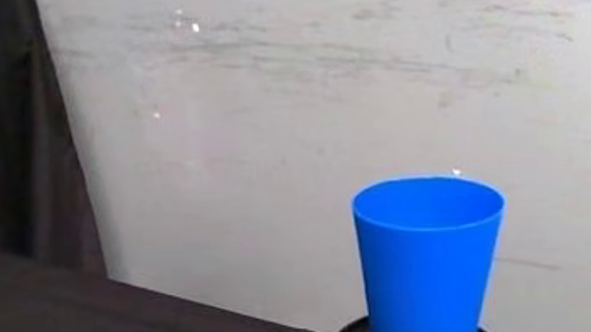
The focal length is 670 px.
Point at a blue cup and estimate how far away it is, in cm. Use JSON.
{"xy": [411, 321], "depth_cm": 28.3}
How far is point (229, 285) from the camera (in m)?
0.951
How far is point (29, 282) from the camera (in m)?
0.641
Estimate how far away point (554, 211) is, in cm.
63.7
